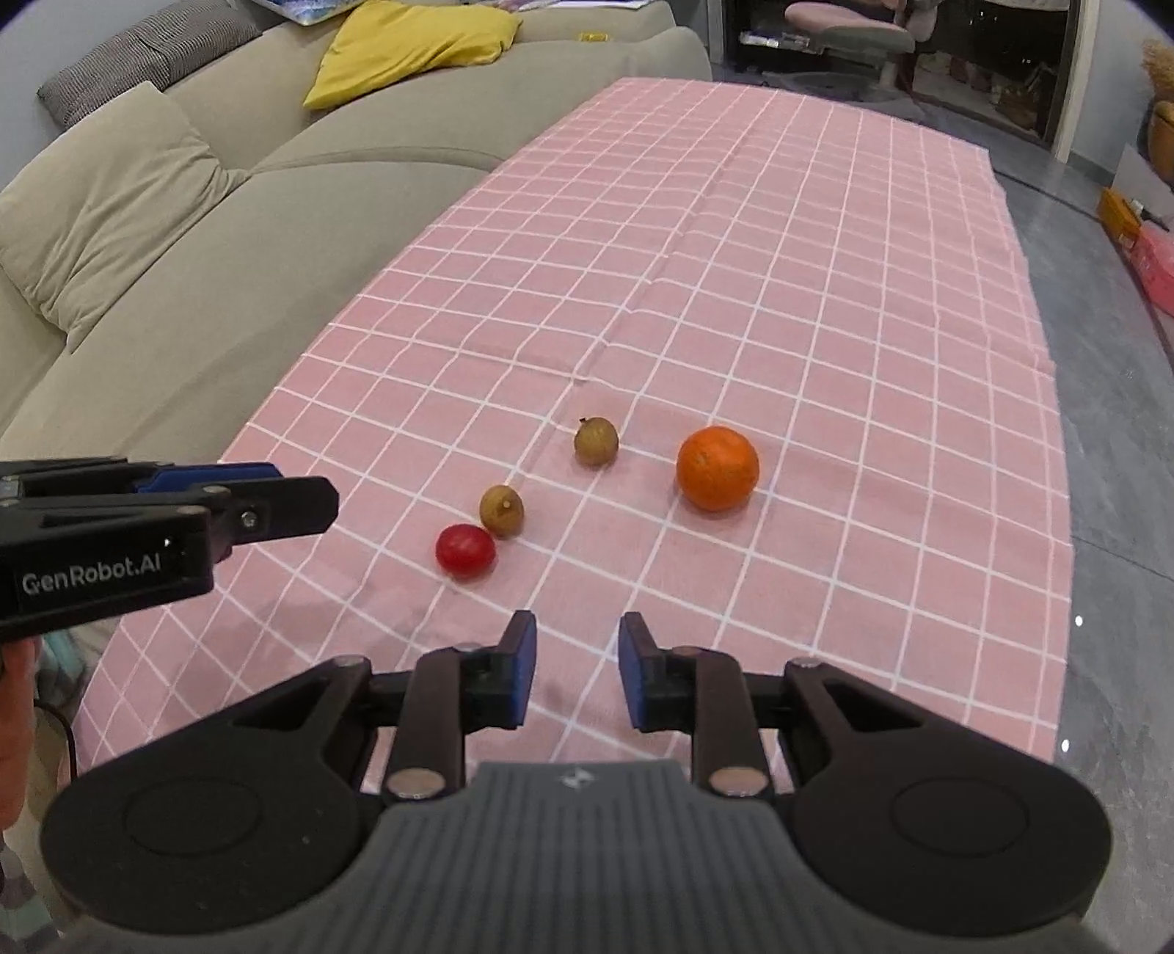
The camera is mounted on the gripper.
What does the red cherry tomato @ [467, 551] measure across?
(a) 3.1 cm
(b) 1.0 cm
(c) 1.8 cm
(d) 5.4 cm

a

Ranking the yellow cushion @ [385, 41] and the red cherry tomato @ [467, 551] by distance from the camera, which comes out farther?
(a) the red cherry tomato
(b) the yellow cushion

b

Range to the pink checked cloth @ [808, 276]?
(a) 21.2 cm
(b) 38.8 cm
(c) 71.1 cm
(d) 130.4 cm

b

